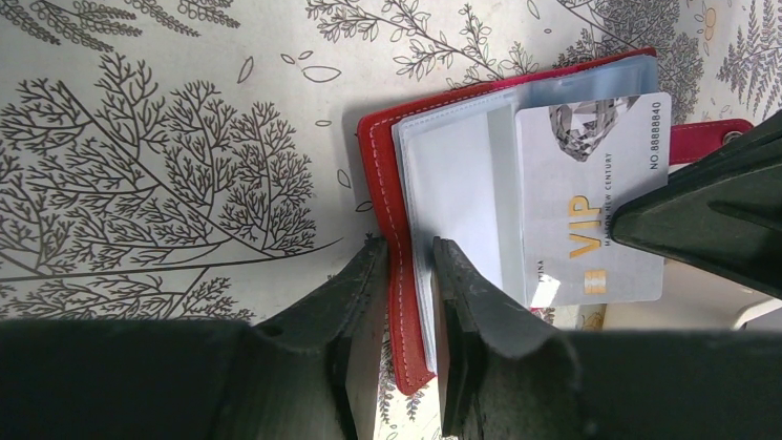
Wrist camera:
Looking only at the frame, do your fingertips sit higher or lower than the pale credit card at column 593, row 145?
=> lower
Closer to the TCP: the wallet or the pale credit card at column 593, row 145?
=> wallet
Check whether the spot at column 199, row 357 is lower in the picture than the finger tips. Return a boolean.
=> true
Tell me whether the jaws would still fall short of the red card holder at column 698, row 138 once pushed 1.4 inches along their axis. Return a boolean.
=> true
